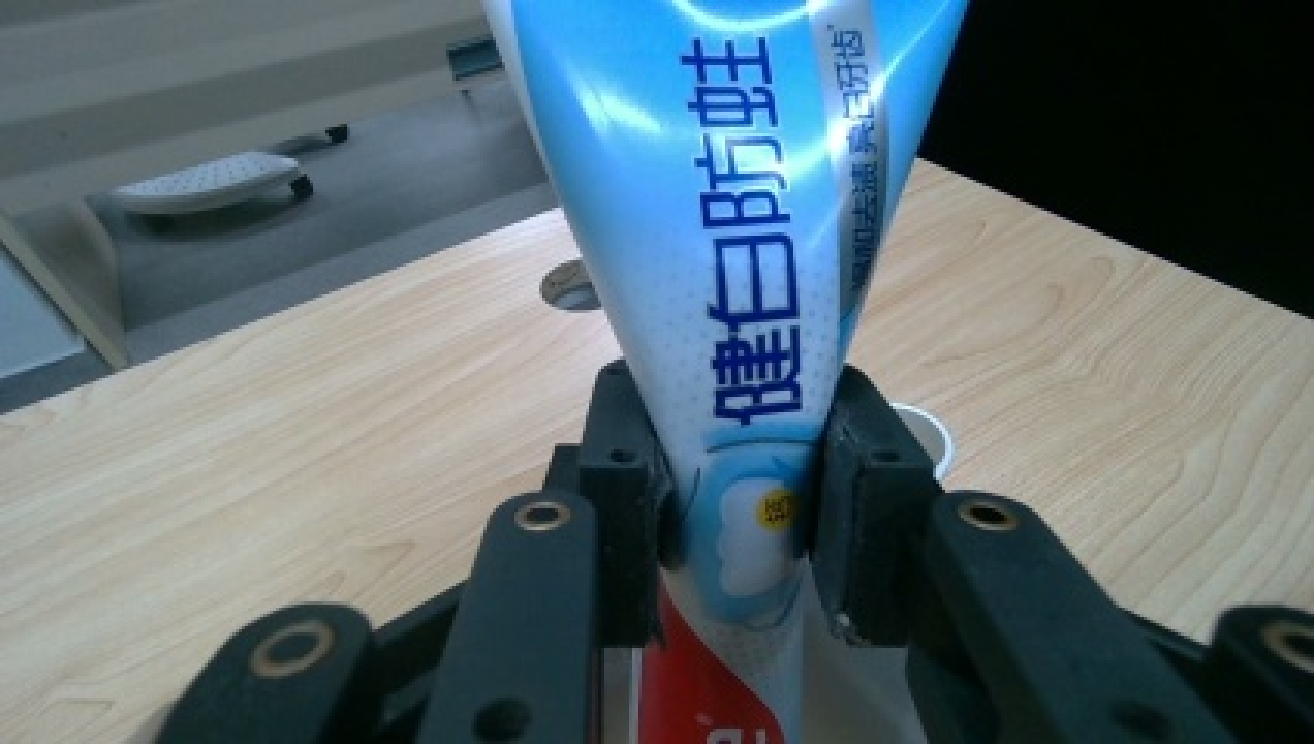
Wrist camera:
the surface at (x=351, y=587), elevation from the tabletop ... 0 mm
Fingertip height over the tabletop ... 128 mm
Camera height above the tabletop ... 210 mm
